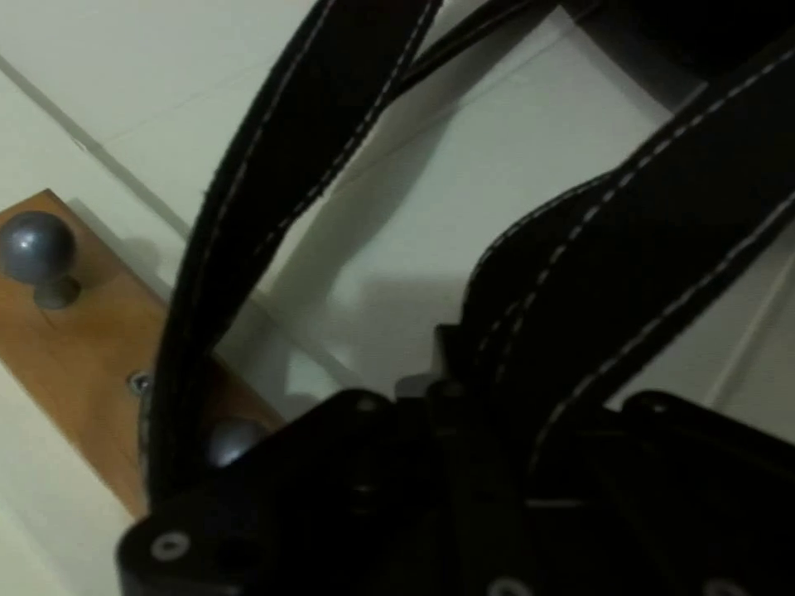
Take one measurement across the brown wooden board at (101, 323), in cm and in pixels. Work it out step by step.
Real span ≈ 4.4 cm
Opposite edges: (24, 389), (146, 285)
Span in pixels = √((146 − 24)² + (389 − 285)²) = 160 px
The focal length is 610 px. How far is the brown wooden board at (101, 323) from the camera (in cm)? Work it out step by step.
Depth = focal length × real span / span in pixels = 610 × 4.4 / 160 = 16.8 cm
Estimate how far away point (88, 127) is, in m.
0.27
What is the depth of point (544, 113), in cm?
30.5
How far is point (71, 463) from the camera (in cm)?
16.6
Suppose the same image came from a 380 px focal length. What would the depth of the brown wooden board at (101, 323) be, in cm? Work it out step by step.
Depth = focal length × real span / span in pixels = 380 × 4.4 / 160 = 10.5 cm
